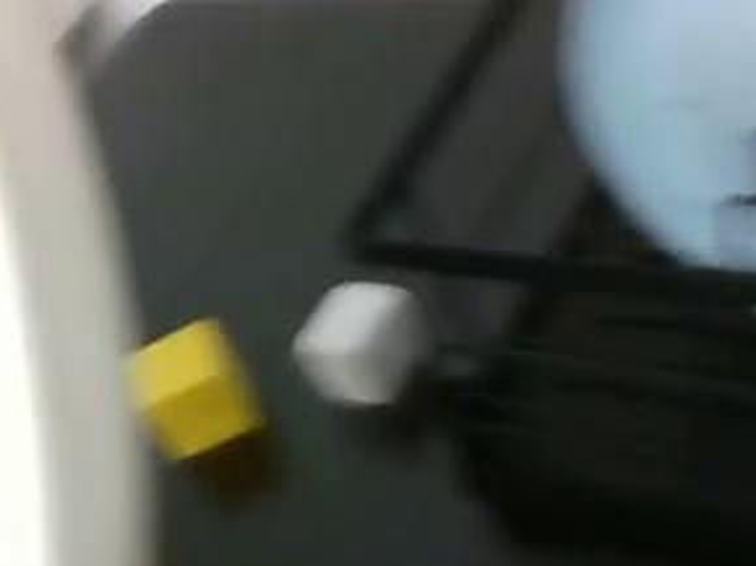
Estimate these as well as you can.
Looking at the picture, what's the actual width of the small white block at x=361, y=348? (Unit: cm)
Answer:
4.5
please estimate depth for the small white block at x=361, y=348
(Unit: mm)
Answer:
609
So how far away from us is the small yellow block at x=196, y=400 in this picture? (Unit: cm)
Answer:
63.5
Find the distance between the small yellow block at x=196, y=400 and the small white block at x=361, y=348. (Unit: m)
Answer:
0.071
